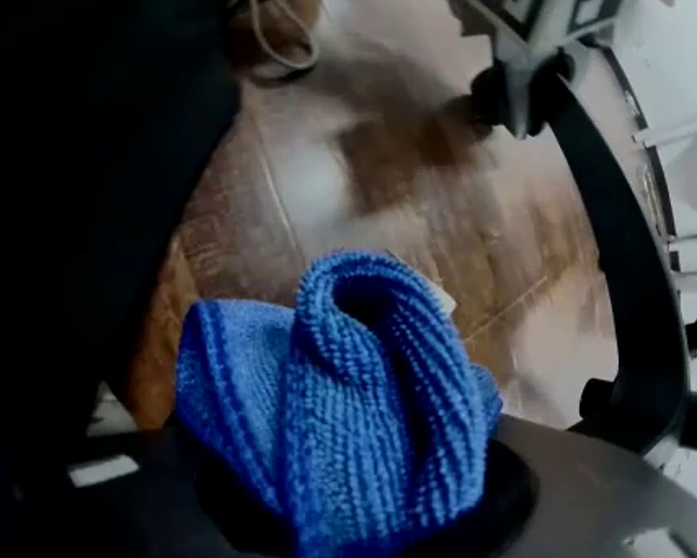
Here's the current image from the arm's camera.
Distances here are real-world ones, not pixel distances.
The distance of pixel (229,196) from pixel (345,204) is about 7.7 cm.
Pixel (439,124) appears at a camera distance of 20.2 cm.
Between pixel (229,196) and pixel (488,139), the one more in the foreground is pixel (229,196).
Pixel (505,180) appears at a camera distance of 22.8 cm.
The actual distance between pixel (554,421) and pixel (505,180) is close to 34.3 cm.
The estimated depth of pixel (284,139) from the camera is 15.7 cm.
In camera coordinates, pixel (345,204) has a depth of 16.9 cm.
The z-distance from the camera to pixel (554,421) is 25.5 cm.
